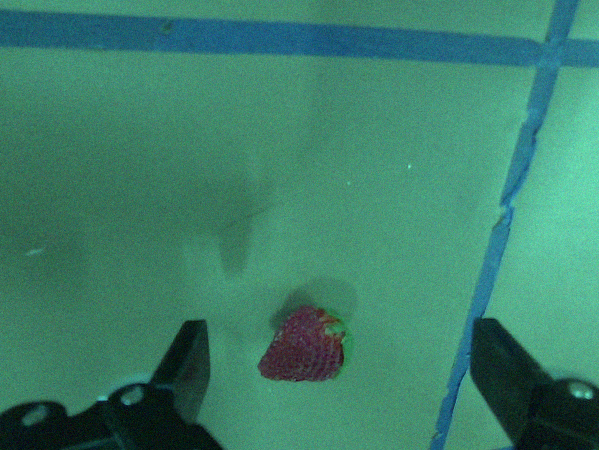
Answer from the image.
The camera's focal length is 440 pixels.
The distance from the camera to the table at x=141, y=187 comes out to 15.1 cm.
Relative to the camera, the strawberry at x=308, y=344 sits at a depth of 16.9 cm.
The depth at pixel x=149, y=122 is 14.2 cm.
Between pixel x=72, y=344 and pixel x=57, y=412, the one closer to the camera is pixel x=57, y=412.
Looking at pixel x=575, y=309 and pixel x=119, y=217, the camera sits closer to pixel x=119, y=217.
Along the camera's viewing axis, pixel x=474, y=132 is 16.9 cm out.
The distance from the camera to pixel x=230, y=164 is 15.4 cm.
